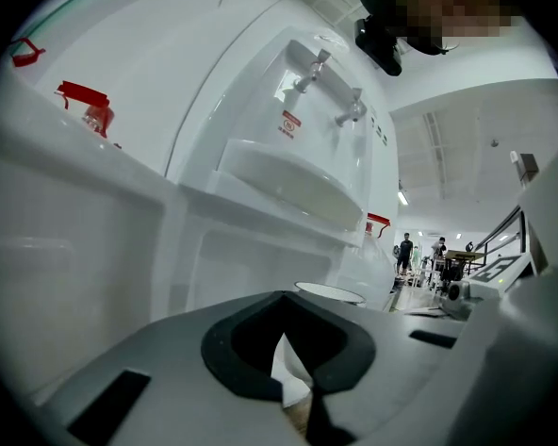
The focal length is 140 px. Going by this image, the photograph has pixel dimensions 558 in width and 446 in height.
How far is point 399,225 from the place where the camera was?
5.29 meters

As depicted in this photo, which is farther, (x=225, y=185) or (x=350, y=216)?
(x=350, y=216)

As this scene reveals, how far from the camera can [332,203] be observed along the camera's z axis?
0.16 meters

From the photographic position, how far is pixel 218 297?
1.017ft

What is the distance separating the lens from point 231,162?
12.0 cm

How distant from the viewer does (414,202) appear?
4.44m

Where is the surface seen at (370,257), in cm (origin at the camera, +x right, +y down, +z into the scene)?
(28.3, 10.8, 38.6)

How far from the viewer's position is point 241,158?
0.393 feet

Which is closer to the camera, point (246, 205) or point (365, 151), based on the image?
point (246, 205)

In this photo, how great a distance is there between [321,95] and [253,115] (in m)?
0.19

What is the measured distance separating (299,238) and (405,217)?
7.24 metres

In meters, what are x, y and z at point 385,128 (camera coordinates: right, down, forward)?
(1.047, -0.936, 1.047)

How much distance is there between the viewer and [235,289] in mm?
332

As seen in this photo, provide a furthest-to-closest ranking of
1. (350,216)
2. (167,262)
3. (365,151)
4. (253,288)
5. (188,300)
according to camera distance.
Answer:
(253,288)
(365,151)
(350,216)
(188,300)
(167,262)

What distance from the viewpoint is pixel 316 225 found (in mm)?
175

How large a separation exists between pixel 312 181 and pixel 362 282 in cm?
38.0

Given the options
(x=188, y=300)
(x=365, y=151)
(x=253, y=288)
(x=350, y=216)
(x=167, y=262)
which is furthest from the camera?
(x=253, y=288)

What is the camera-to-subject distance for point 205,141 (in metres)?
0.11

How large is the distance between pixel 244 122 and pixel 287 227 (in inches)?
5.72

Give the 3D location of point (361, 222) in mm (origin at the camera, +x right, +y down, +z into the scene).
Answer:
(151, -2, 238)

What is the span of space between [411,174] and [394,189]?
4.12 meters

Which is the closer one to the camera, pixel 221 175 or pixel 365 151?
pixel 221 175
